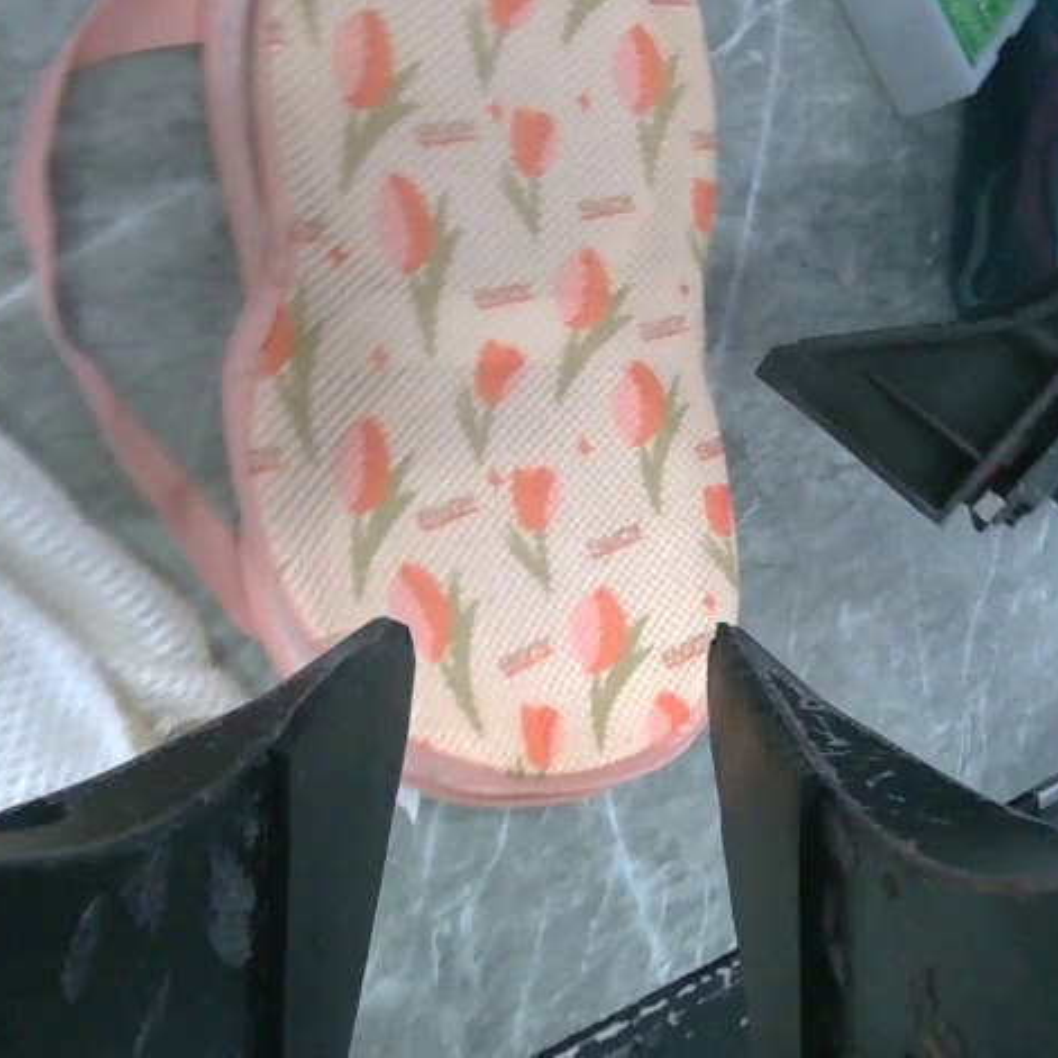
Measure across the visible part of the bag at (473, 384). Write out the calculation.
Physical span ~ 20.2 cm
Endpoints: (91, 402), (703, 374)
Span in pixels = sqrt((703 - 91)**2 + (402 - 374)**2) = 613 px
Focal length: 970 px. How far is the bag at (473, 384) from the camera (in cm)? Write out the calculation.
Depth = focal length * physical span / span in pixels = 970 * 20.2 / 613 = 32.0 cm
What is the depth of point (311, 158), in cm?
27.2
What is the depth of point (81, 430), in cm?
26.7
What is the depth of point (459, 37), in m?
0.303
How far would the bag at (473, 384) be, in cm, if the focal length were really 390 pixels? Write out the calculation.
Depth = focal length * physical span / span in pixels = 390 * 20.2 / 613 = 12.9 cm
